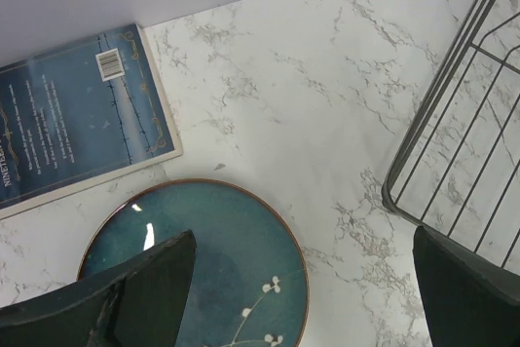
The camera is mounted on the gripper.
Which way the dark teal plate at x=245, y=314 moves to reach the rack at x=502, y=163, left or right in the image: right.
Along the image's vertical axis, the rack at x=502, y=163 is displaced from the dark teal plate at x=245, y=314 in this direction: up.
